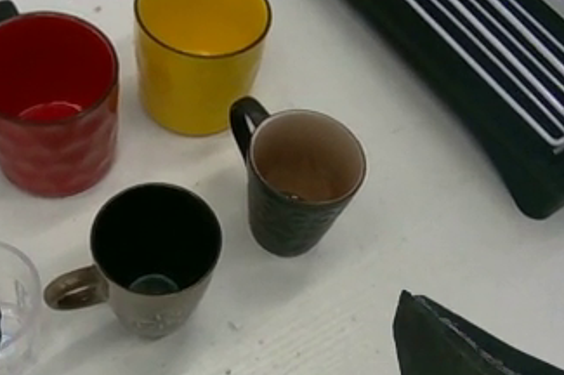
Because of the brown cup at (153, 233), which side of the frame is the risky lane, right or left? left
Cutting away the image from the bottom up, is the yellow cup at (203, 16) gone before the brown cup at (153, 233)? no
